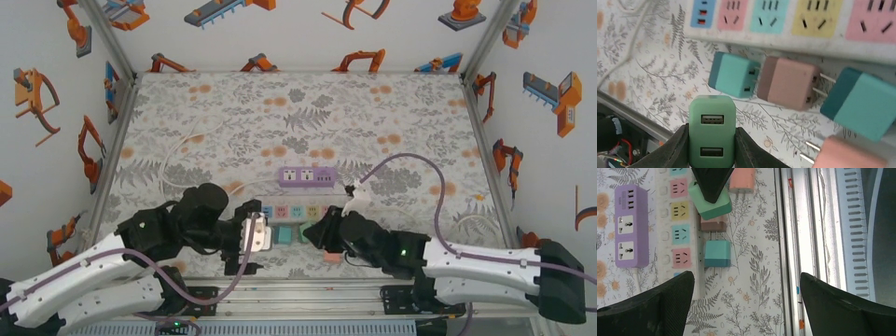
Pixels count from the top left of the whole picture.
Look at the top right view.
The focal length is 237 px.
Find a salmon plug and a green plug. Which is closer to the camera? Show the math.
Salmon plug: pixel (847, 154), depth ≈ 17.4 cm
Green plug: pixel (712, 133), depth ≈ 12.8 cm
Depths: 12.8 < 17.4
Closer: green plug
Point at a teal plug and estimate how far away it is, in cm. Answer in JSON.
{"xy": [732, 74], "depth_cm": 24.2}
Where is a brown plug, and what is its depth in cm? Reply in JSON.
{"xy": [789, 82], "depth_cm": 20.1}
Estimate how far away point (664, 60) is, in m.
0.359
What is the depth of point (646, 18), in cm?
39.0
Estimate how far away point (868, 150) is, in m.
0.186
